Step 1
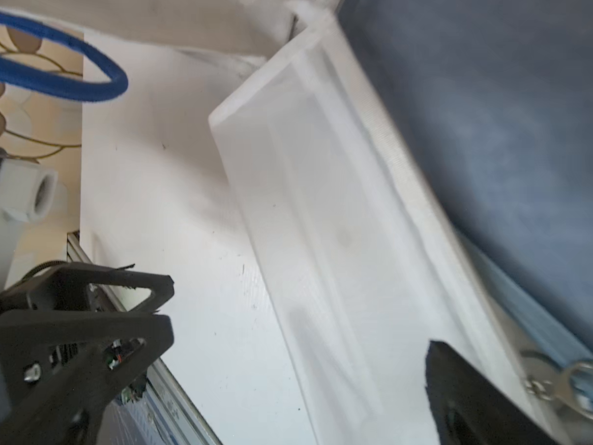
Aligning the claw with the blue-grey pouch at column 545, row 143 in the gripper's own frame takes 123 mm to the right and 36 mm up.
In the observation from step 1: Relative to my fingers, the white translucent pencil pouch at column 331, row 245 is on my right.
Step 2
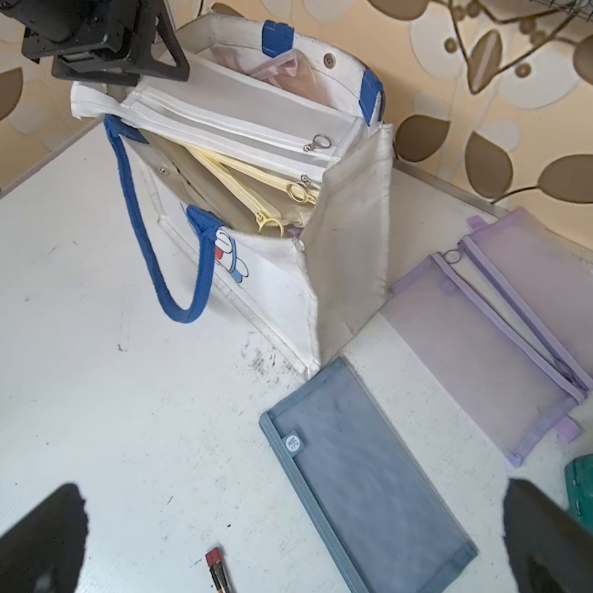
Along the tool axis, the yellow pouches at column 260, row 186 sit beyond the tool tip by 306 mm.
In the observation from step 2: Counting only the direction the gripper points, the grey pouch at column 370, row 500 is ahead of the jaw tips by 220 mm.
